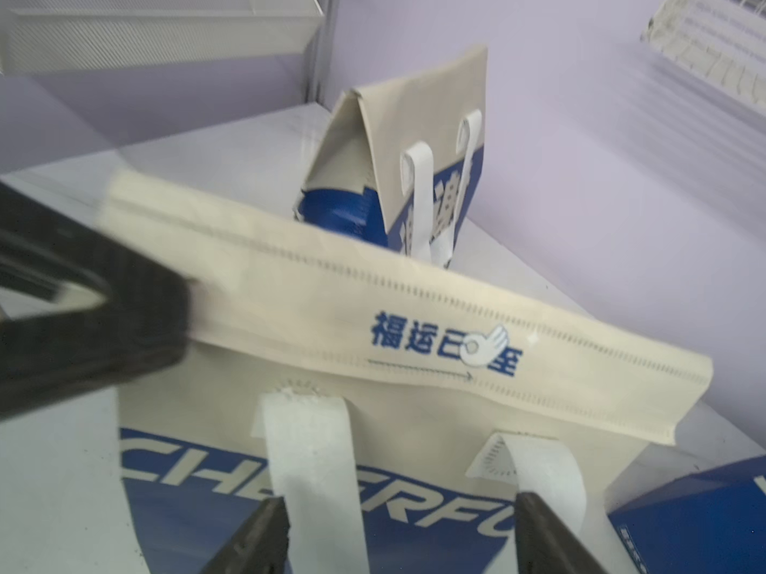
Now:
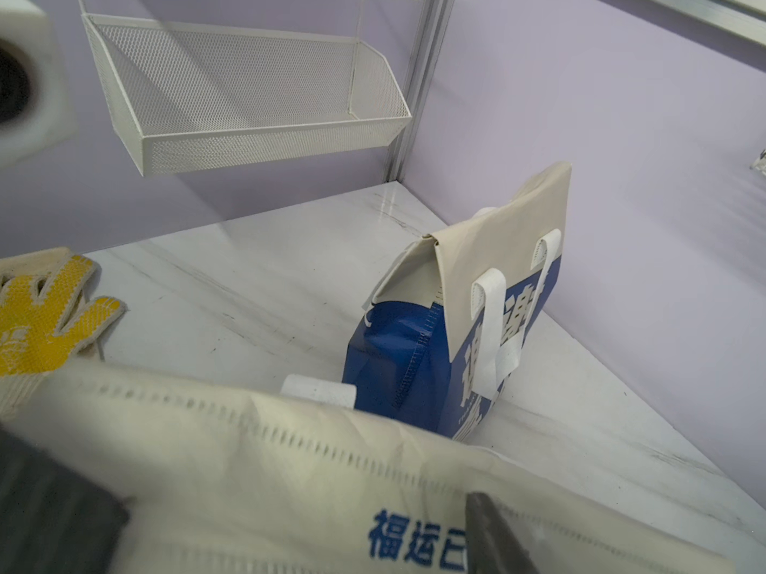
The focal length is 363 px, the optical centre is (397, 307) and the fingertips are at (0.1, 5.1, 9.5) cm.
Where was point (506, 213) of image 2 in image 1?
[429, 79]
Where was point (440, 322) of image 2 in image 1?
[374, 205]
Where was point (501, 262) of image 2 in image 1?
[428, 136]
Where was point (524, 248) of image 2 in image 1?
[449, 126]
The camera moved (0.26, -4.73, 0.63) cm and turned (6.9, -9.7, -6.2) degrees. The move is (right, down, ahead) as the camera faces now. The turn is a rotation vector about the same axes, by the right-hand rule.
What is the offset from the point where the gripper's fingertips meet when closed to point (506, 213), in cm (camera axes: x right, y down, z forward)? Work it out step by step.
Same point in image 1: (429, 79)
Lens distortion: small, but non-square pixels can throw off triangulation
Depth ≈ 23.8 cm
Right of the camera ≈ 7.1 cm
Down from the camera ≈ -5.7 cm
Offset = (right, down, depth) − fingertips = (7.1, -5.7, 23.8) − (0.1, 5.1, 9.5) = (7.0, -10.8, 14.3) cm
Between the fingers? no
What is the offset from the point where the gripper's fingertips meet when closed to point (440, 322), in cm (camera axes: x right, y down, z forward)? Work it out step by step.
Same point in image 1: (374, 205)
Lens distortion: small, but non-square pixels can throw off triangulation
Depth ≈ 27.4 cm
Right of the camera = (x − centre x) × depth / focal length = (440 − 397) × 27.4 / 363 = 3.2 cm
Down from the camera = (y − centre y) × depth / focal length = (322 − 307) × 27.4 / 363 = 1.1 cm
Offset = (right, down, depth) − fingertips = (3.2, 1.1, 27.4) − (0.1, 5.1, 9.5) = (3.1, -4.0, 17.9) cm
Between the fingers? no
